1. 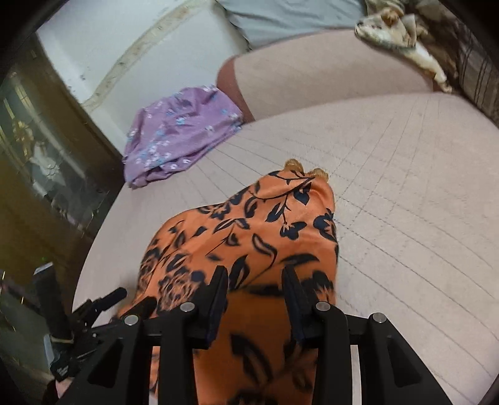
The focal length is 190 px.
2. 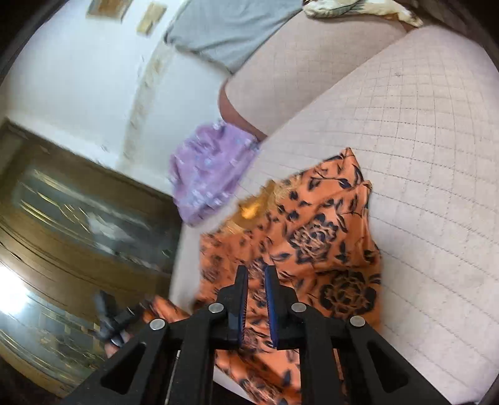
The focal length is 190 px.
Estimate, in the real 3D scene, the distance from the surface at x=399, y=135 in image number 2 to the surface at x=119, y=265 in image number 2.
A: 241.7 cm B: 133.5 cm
B
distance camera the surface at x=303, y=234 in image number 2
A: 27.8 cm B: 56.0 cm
A
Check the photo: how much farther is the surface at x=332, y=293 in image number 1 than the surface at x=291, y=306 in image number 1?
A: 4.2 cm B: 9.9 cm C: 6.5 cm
A
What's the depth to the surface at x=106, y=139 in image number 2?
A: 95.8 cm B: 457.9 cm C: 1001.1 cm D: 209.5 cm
A
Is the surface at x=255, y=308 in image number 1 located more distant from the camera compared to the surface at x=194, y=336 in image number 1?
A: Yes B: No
A
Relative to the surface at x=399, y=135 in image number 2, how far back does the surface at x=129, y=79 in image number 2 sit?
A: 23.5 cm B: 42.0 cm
B
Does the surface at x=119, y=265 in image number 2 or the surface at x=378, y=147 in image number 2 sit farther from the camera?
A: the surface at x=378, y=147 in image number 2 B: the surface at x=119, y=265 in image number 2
B
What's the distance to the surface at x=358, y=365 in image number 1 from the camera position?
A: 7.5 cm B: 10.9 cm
B
